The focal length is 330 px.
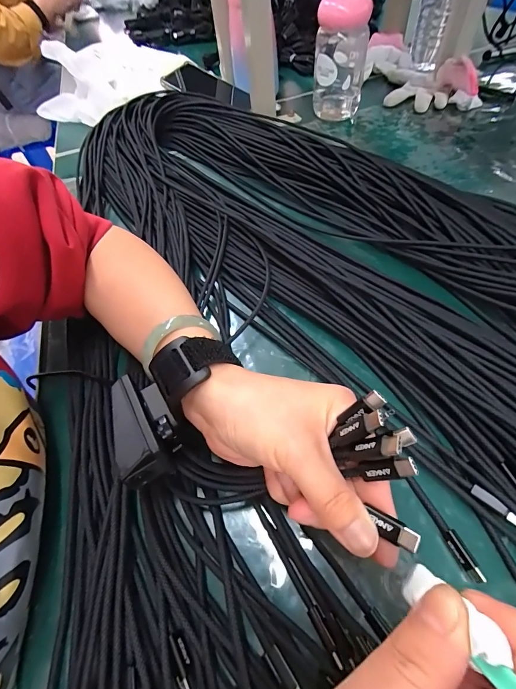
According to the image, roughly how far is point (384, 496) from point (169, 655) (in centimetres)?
14.0

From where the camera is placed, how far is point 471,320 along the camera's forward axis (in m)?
0.270

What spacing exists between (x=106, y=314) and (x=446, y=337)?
0.264 m

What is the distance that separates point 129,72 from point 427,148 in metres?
0.487

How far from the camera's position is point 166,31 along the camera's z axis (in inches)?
33.58

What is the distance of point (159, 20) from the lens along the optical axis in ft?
2.961

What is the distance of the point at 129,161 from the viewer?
0.428 metres

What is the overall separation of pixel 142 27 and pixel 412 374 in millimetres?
1216

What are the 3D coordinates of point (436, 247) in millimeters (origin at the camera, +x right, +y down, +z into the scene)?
(165, -89, 302)

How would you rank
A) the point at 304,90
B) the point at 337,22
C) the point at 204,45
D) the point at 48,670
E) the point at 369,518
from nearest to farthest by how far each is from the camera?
the point at 369,518 → the point at 48,670 → the point at 337,22 → the point at 304,90 → the point at 204,45

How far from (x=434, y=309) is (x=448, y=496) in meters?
0.146

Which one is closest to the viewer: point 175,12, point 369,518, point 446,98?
point 369,518

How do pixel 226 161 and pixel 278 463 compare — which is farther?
pixel 226 161

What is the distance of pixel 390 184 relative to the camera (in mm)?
355

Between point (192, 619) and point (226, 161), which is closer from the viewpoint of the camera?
point (192, 619)

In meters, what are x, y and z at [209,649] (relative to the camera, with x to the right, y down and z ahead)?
(-0.025, 0.160, 0.174)

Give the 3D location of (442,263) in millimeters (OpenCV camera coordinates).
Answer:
(169, -74, 301)

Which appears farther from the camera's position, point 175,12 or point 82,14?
point 82,14

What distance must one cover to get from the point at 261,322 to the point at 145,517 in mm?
174

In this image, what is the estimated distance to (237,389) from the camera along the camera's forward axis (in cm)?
17.7

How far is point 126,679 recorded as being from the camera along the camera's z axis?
0.163 metres

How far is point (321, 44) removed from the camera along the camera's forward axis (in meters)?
0.479

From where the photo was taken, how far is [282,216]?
0.387m
